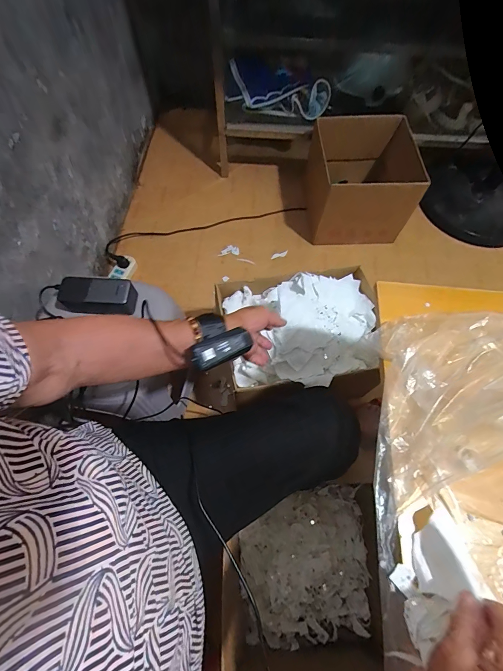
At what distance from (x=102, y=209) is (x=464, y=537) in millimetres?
1040

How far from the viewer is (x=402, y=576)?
0.299 metres

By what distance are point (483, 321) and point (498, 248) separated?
0.835 metres

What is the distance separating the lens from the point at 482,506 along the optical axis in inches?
12.64

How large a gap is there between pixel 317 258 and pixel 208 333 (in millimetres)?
723

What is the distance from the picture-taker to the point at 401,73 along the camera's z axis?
963 millimetres

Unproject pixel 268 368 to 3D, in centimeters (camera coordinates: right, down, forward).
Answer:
(3.7, 7.2, 70.4)

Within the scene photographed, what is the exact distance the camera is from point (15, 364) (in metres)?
0.225

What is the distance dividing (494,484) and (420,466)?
0.070m

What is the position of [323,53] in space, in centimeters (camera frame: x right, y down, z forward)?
(25.5, -100.0, 115.5)

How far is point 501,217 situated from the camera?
103.1 cm

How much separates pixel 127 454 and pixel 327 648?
0.486m

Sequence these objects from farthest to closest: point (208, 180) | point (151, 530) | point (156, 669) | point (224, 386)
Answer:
point (208, 180), point (224, 386), point (151, 530), point (156, 669)

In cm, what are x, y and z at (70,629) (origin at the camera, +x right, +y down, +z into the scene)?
(-9.8, 15.8, 17.5)

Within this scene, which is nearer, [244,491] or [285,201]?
[244,491]

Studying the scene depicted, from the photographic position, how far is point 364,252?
3.384 feet

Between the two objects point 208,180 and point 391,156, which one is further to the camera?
point 208,180

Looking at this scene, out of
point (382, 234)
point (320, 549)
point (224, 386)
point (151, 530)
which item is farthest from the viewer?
point (382, 234)

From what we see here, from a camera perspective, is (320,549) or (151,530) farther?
(320,549)

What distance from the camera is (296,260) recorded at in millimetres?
1039

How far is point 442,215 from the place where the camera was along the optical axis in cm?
108.5

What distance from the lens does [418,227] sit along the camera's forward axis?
1025 mm

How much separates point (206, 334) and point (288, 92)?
0.902m
